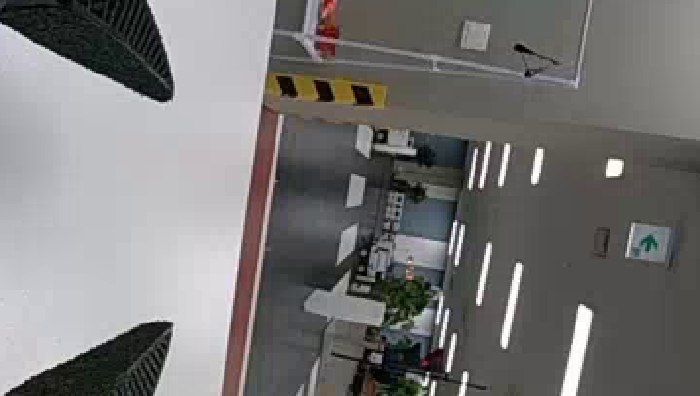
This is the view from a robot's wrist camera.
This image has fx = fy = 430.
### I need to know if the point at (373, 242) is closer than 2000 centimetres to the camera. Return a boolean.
true

